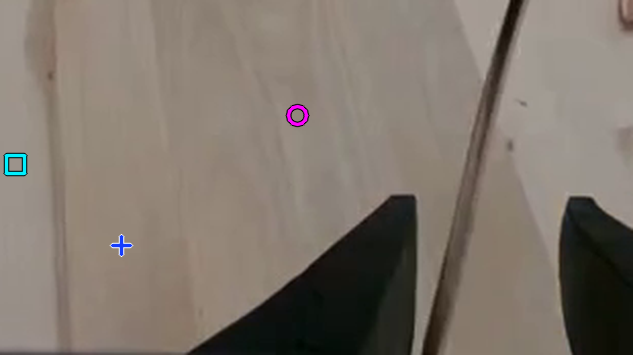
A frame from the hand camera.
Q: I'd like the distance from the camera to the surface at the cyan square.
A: Approximately 30.8 cm.
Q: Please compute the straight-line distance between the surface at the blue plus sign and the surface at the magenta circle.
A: Approximately 8.9 cm.
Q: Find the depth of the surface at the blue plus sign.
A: Approximately 28.9 cm.
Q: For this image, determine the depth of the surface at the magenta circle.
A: Approximately 29.7 cm.
